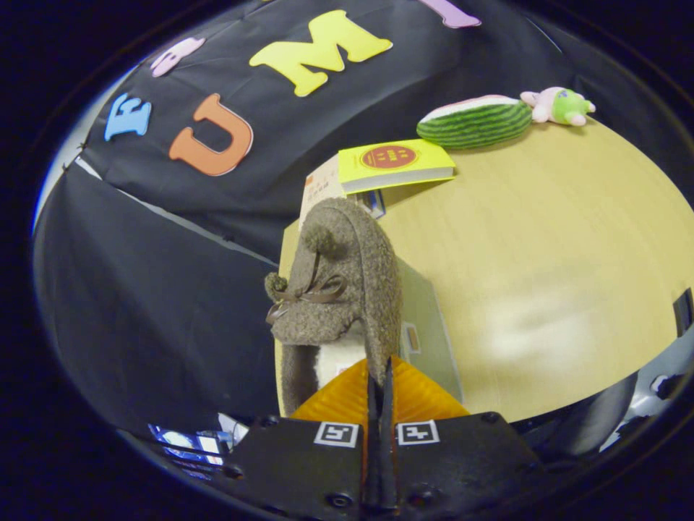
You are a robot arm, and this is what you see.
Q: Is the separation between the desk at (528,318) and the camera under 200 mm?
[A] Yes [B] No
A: [B] No
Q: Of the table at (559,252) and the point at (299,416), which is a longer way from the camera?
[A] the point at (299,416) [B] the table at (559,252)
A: [B] the table at (559,252)
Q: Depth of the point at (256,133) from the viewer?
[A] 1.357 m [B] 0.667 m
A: [B] 0.667 m
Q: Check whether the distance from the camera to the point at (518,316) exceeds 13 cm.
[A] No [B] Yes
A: [B] Yes
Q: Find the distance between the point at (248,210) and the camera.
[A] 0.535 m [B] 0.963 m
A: [B] 0.963 m
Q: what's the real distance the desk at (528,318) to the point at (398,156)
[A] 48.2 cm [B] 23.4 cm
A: [A] 48.2 cm
